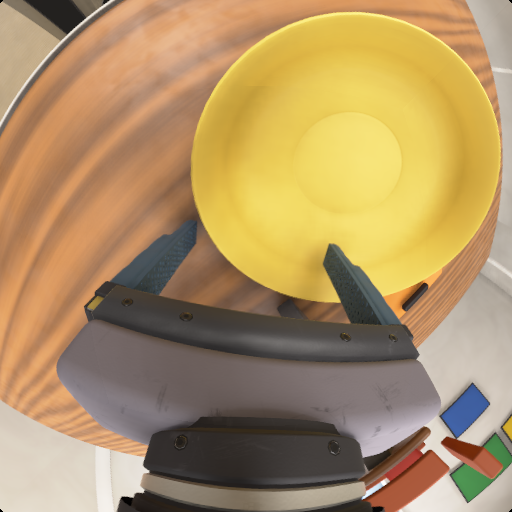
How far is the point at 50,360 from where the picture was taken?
222 mm

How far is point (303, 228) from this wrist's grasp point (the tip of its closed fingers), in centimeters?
5.6

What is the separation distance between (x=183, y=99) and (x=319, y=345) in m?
0.202

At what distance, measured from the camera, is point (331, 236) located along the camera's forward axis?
0.782ft

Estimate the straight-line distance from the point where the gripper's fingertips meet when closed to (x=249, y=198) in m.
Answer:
0.044

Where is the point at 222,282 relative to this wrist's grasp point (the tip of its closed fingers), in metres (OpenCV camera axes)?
(-0.045, 0.043, 0.039)

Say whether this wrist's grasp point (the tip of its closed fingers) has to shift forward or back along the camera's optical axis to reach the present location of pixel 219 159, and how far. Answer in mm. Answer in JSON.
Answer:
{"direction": "back", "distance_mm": 58}

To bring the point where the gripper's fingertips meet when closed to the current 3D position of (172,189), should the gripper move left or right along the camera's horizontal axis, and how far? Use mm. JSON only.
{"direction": "left", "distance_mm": 83}

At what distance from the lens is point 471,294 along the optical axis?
1.318 m

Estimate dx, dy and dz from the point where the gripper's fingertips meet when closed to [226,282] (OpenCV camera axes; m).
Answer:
(-0.040, 0.043, 0.040)

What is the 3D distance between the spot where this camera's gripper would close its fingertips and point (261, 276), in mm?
35

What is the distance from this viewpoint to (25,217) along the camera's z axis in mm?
135

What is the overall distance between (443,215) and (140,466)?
1.799 meters

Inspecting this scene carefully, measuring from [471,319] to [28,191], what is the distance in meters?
2.509

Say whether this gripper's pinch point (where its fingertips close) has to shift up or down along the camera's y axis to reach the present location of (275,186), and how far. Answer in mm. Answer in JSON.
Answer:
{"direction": "up", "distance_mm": 55}

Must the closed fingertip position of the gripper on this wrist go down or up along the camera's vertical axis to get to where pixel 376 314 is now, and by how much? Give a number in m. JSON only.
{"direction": "down", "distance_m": 0.046}

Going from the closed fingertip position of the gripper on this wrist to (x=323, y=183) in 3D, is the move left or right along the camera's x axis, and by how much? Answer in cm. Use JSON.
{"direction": "right", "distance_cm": 6.1}

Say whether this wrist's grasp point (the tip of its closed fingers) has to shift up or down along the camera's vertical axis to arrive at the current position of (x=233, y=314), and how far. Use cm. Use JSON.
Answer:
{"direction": "down", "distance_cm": 3.4}

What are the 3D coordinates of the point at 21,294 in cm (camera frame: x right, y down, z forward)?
(-31.4, 5.2, 16.4)

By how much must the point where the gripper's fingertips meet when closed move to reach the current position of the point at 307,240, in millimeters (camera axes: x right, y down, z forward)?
(53, -5, 34)
